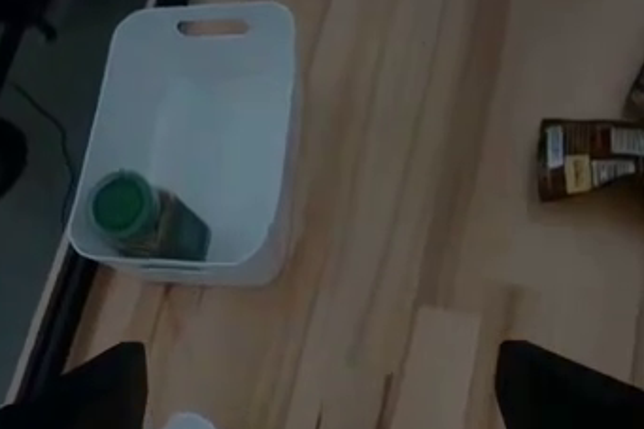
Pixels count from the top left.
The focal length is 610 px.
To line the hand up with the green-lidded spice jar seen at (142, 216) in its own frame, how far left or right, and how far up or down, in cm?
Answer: left by 8.9 cm, then down by 4.1 cm
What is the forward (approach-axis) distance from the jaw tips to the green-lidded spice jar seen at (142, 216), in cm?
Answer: 25.6 cm
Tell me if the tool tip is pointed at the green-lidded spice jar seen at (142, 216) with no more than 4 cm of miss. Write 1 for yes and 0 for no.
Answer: 0
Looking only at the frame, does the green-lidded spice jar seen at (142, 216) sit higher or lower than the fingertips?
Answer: higher
